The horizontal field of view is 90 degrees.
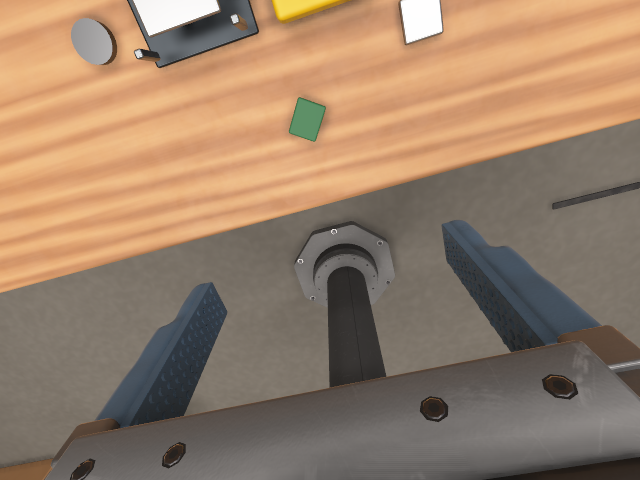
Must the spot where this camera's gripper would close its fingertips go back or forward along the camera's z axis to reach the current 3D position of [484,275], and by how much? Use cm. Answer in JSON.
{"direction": "back", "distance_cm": 5.0}

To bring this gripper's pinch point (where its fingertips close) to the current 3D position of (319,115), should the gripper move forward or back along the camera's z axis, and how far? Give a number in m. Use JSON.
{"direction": "forward", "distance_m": 0.334}

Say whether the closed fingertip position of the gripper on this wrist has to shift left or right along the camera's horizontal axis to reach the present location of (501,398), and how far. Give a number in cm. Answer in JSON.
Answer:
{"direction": "right", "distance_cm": 2.7}

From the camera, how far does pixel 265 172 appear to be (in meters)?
0.539

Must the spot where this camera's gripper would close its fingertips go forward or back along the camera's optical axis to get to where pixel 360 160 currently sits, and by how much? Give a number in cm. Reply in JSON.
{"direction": "forward", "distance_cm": 37.6}

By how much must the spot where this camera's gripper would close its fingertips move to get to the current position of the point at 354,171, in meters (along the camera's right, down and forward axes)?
(0.055, -0.130, 0.384)

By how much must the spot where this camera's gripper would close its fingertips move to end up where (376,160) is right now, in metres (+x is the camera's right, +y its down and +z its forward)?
(0.090, -0.147, 0.375)

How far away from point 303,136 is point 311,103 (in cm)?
4.9

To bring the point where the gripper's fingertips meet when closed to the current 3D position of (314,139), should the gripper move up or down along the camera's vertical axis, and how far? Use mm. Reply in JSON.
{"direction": "up", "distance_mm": 173}

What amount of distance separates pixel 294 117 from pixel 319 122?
1.53 inches

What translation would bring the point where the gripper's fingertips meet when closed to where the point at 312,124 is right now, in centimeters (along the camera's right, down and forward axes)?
(-1.5, -19.3, 33.9)

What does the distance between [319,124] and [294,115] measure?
0.040 m

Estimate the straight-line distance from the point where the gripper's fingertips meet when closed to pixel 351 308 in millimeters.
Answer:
997

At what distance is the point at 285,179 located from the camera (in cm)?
54.4

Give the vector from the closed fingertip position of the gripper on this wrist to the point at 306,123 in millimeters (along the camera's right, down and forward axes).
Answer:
(-24, -195, 339)

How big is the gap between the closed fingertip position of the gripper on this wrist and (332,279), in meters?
1.196

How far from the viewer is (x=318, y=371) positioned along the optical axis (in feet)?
6.071

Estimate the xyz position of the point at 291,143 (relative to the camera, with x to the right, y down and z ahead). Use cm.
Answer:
(-4.6, -15.7, 51.8)

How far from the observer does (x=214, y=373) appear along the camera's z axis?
6.115ft

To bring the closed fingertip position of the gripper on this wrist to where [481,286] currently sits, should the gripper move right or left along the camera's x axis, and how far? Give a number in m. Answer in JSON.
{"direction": "right", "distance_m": 0.052}
